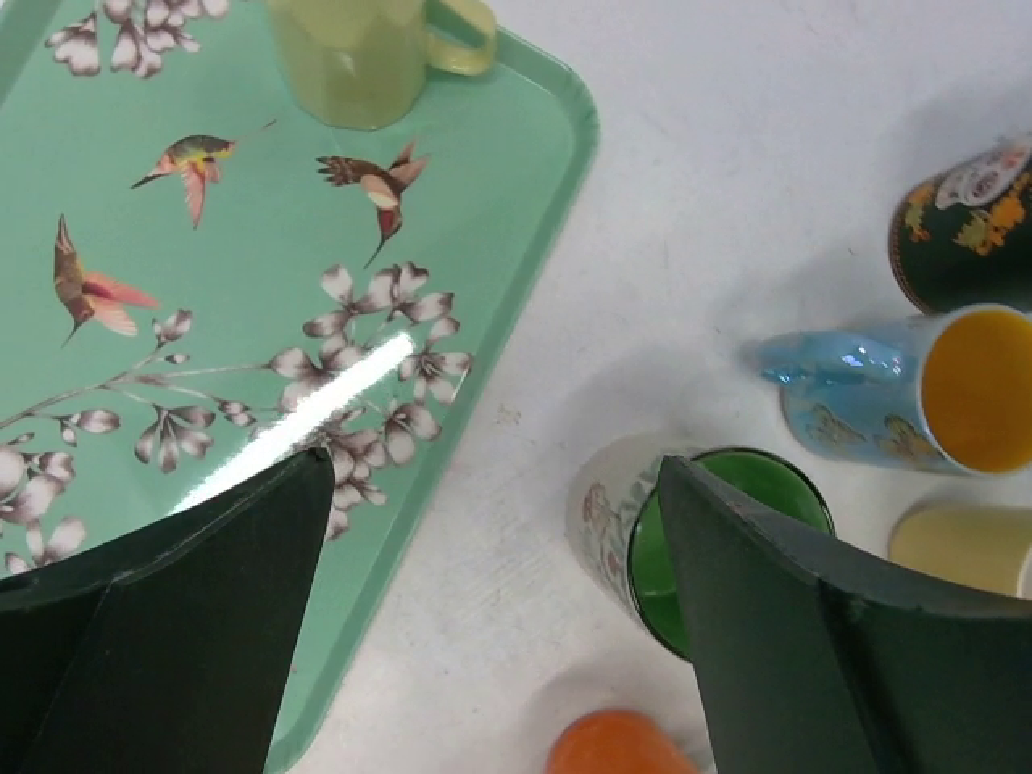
If a laser pointer held at the handle at (x=823, y=355) put its dot on the yellow-green mug at (x=357, y=57), in which direction across the image was it shining, right or left?
Answer:
left
From the camera's view, which side of the yellow-green mug at (x=357, y=57) should I push, right or left, to slide it away from the handle at (x=823, y=355)?
Answer:
right
